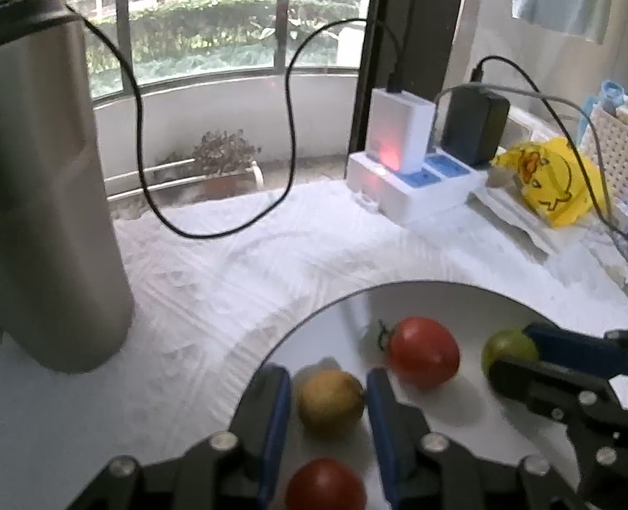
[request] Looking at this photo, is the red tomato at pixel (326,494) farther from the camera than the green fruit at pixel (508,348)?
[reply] no
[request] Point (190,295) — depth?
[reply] 18.0 centimetres
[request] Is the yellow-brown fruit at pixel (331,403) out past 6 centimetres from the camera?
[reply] yes
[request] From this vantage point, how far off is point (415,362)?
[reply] 12.8 centimetres
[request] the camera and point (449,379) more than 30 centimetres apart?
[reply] no
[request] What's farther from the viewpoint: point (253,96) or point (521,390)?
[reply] point (253,96)
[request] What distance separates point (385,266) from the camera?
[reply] 20.8 centimetres
